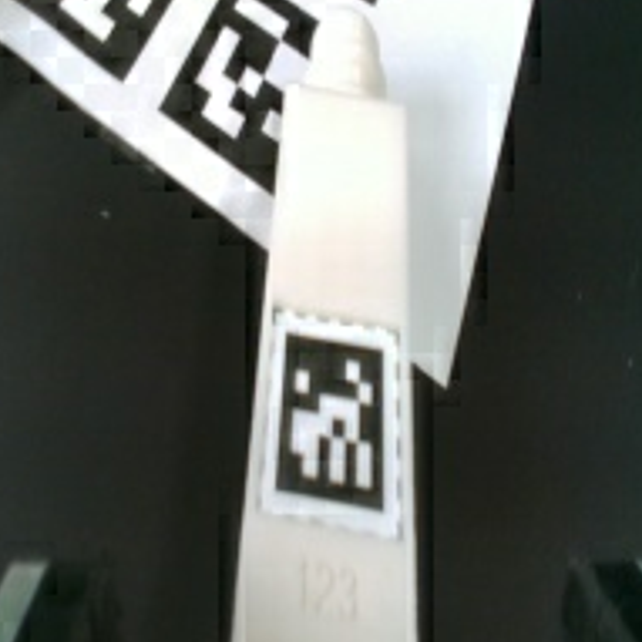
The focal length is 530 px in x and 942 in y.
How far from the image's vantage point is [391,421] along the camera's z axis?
4.03 inches

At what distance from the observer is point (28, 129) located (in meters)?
0.156

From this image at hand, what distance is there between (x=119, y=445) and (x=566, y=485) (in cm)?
11.0

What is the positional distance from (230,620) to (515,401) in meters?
0.080

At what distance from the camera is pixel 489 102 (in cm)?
17.9

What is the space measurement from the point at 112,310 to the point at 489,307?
0.337 feet

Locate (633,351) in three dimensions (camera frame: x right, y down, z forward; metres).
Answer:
(0.087, 0.005, 0.151)

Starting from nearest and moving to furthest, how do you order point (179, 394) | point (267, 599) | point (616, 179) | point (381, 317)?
1. point (267, 599)
2. point (381, 317)
3. point (179, 394)
4. point (616, 179)

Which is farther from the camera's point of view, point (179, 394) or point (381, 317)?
point (179, 394)

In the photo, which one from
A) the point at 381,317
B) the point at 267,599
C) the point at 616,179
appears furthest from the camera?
the point at 616,179

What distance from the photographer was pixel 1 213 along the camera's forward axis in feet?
0.477

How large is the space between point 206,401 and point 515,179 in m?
0.103

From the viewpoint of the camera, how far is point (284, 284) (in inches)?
4.37

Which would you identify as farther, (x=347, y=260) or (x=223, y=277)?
(x=223, y=277)

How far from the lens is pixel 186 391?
133mm

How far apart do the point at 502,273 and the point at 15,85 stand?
0.494ft

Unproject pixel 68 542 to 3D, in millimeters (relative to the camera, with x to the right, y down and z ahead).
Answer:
(-56, 28, 117)

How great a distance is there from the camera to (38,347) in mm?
133

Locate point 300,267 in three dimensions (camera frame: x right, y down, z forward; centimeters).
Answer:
(-0.4, -0.6, 11.3)

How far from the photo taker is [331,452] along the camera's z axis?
99 millimetres

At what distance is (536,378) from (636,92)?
3.41 inches

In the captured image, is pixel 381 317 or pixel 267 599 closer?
pixel 267 599

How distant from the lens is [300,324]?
4.26 inches
